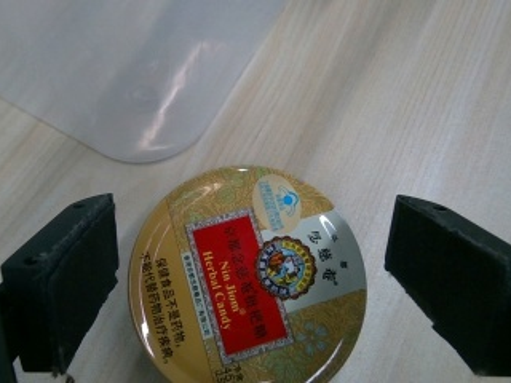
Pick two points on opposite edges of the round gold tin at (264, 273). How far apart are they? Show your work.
Real size ≈ 6.9 cm
Endpoints: (130, 273), (363, 273)
Size in the image = 363 − 130 = 233 px
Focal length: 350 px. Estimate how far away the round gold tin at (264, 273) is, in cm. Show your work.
Depth = focal length × real size / size in the image = 350 × 6.9 / 233 = 10.4 cm
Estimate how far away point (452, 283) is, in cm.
7.3
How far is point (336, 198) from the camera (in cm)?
13.4
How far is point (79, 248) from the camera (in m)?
0.073
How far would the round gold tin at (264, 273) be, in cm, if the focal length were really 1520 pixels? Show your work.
Depth = focal length × real size / size in the image = 1520 × 6.9 / 233 = 45.0 cm
